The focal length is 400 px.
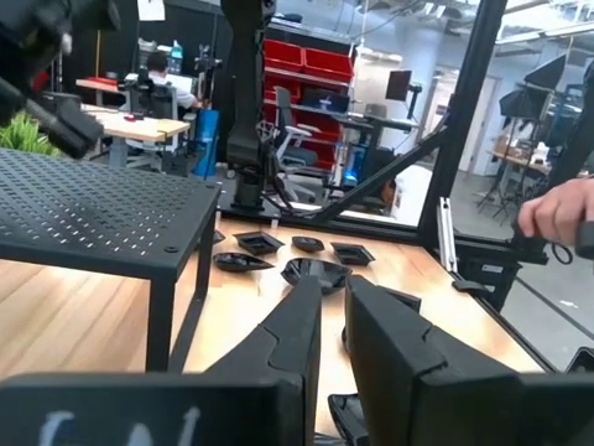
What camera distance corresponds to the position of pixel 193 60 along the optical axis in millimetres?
3610

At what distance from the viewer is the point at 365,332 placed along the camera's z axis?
0.082 meters

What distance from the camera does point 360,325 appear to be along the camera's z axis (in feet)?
0.278

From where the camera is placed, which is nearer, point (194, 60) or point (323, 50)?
point (194, 60)

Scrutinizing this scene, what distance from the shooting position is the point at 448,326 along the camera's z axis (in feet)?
1.711

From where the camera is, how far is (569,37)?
3837mm

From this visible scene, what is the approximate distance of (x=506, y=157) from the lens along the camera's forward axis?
3.855 m

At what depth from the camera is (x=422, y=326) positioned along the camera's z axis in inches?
2.84

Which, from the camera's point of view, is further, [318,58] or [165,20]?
[318,58]

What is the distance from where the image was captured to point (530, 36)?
3991mm

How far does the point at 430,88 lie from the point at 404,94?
581 mm

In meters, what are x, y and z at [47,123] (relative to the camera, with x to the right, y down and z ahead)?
(-0.189, -0.076, 0.304)

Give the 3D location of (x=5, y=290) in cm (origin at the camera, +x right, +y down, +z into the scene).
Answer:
(-31.0, 7.2, 42.2)

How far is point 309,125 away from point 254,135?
3235 mm

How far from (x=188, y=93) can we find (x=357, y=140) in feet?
4.986

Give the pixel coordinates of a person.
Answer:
(163, 81)

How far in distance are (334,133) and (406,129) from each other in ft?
2.159

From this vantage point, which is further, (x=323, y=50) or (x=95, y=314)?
(x=323, y=50)
